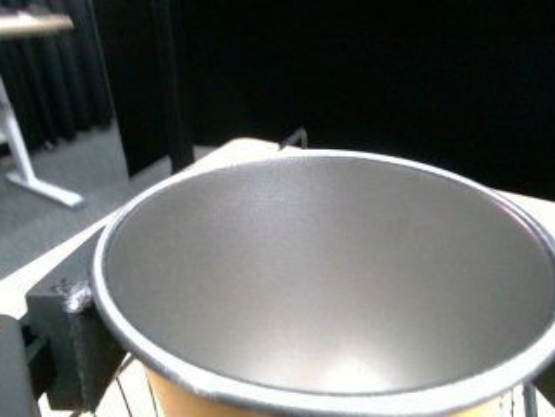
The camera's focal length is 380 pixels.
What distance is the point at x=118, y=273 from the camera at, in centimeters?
6.6 cm

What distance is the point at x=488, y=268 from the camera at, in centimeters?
6.7 cm

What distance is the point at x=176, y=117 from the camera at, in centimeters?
151.3 cm

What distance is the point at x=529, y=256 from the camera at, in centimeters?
6.7 cm

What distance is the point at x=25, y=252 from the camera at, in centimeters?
136.9 cm

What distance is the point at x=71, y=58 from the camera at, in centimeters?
210.3 cm

